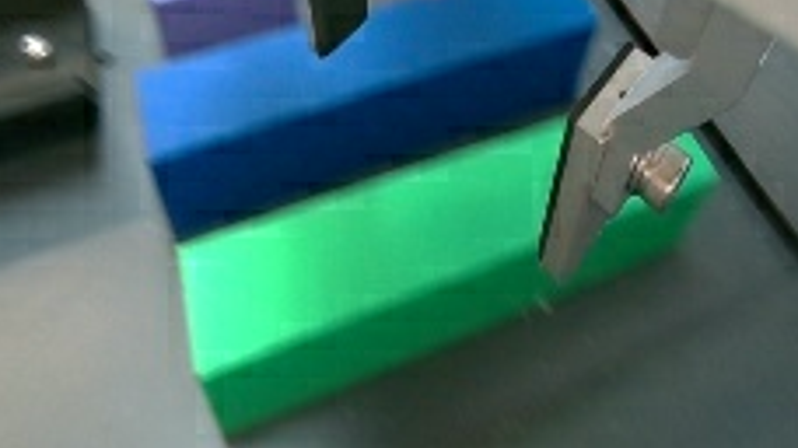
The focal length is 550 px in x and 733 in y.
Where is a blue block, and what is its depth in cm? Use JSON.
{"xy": [239, 131], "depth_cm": 20.5}
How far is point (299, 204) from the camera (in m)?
0.238
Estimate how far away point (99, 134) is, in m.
0.247
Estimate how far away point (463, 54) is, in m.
0.233
